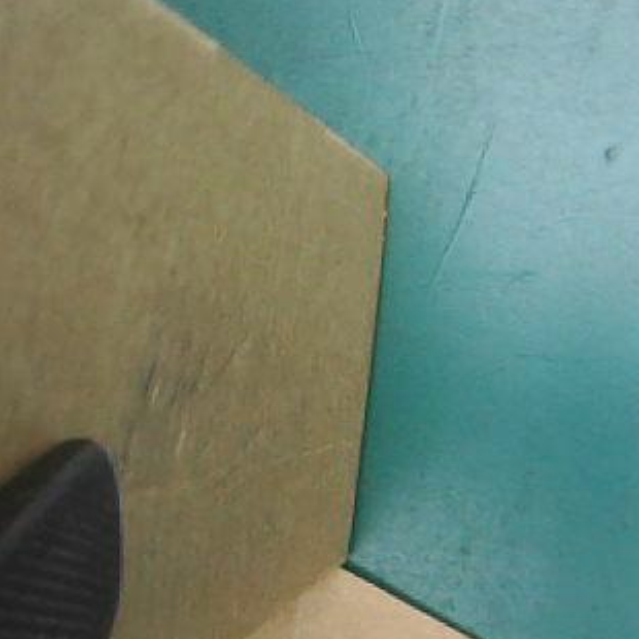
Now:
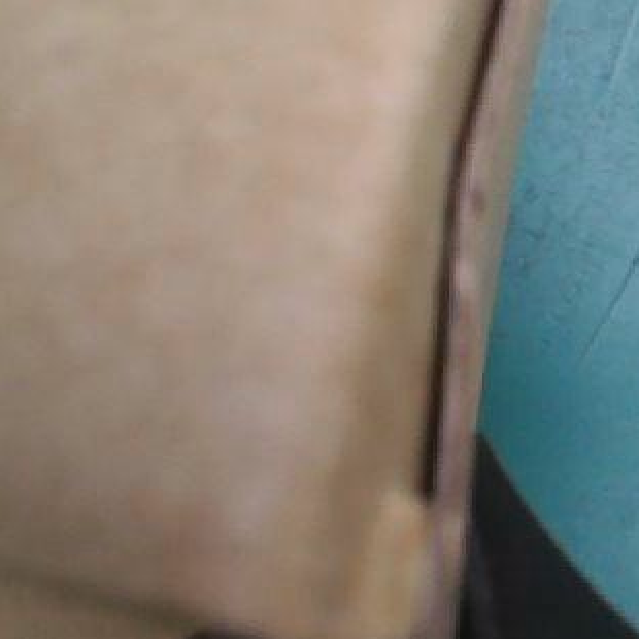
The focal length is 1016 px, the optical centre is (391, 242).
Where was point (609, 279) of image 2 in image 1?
[447, 214]
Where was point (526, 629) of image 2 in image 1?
on the gripper
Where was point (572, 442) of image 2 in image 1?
[424, 365]
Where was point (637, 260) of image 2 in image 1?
[471, 194]
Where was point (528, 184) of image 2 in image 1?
[370, 135]
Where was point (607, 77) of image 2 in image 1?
[432, 33]
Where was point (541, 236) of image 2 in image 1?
[384, 180]
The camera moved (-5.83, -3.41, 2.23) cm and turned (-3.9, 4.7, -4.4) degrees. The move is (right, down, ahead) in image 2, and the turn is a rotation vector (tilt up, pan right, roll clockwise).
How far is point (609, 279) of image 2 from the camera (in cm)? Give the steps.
Same point in image 1: (447, 214)
Lens distortion: small
Without the rotation = (447, 214) rotated by (3.9, -4.7, 4.4) degrees = (368, 146)
Parallax in x = 368 - 609 = -241 px
Pixels from centre = 368 - 391 = -23 px
Depth = (focal length * move right - pixels from centre * move ahead) / parallax = (1016 * (-5.83) - (-23) * 2.23) / (-241) = (-5923.28 - (-51.29)) / (-241) = -5871.99 / (-241) = 24.4 cm
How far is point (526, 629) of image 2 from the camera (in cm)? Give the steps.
Same point in image 1: it moves with the camera, so can't triangulate
Estimated depth ~ 7.9 cm
